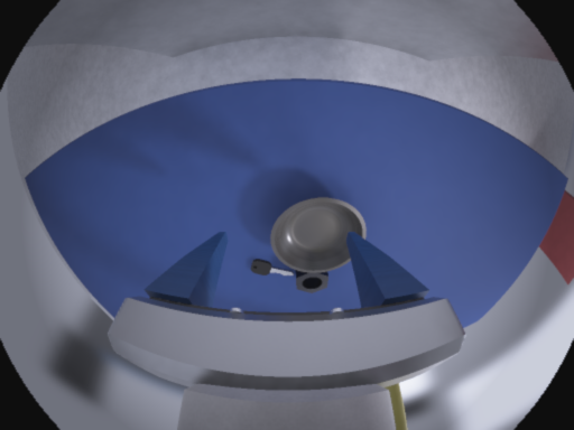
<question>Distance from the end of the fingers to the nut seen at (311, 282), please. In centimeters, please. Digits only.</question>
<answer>9.9</answer>
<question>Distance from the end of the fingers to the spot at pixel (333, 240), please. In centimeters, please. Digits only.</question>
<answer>6.5</answer>
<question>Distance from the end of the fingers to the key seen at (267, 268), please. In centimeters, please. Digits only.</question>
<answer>8.5</answer>
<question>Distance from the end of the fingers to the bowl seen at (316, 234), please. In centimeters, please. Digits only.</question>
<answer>5.3</answer>
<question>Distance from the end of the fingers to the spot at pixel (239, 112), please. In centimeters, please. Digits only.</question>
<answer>9.0</answer>
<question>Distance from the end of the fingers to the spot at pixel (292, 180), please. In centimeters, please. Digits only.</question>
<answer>4.6</answer>
